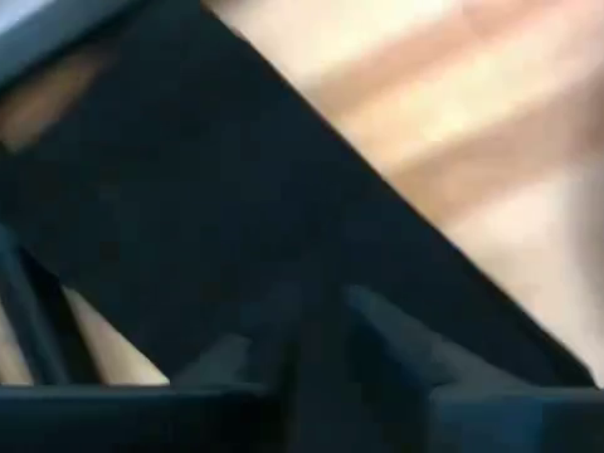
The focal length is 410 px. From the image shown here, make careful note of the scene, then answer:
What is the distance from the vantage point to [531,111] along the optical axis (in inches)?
6.03

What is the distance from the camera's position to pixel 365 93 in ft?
0.525

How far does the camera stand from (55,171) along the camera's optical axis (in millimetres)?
170

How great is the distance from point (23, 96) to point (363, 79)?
0.148 meters

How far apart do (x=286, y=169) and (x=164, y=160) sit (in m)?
0.051

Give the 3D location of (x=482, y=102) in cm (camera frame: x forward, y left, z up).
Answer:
(15.5, -6.7, 4.6)

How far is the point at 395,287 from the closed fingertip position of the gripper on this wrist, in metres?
0.057

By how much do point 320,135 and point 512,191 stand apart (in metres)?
0.075

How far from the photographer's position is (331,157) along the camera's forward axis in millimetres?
160

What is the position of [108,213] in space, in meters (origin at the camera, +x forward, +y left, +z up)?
(0.169, 0.082, 0.006)

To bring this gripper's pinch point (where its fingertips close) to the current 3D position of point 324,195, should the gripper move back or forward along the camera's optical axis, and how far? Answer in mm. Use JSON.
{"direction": "forward", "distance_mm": 50}

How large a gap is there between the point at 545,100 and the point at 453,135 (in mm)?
34

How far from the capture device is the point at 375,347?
0.070m

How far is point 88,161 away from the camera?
0.555ft

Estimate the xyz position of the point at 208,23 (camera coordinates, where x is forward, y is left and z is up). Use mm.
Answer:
(162, 38, 82)

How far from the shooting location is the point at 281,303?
0.162m

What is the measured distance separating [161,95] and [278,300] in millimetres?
96

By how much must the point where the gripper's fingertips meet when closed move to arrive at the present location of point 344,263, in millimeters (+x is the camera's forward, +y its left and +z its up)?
(50, -11, 6)

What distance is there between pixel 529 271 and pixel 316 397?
0.310 feet

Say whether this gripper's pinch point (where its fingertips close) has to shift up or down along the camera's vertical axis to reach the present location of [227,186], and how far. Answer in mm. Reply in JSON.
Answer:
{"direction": "up", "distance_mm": 36}

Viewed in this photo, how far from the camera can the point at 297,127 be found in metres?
0.161

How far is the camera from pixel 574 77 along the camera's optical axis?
151mm
